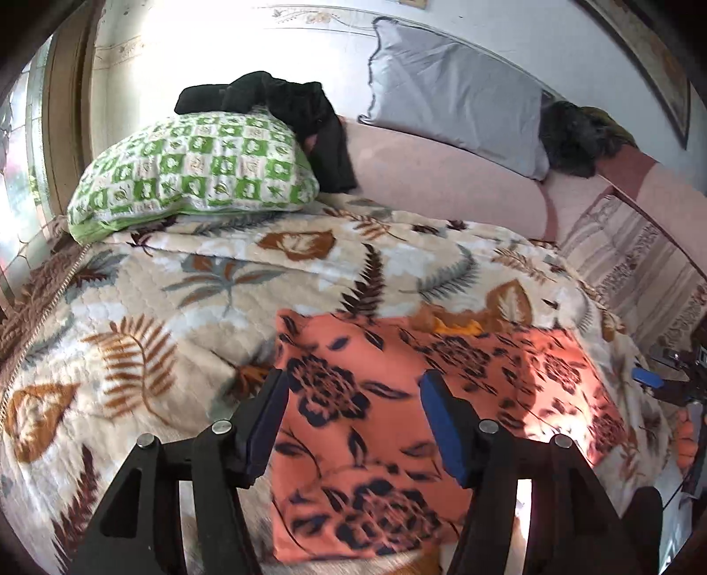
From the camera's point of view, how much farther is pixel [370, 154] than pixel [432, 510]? 14.9 inches
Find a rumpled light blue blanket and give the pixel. not in frame
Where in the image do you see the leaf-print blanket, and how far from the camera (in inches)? [168, 288], 12.4 inches
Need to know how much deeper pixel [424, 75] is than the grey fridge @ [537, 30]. not in the image
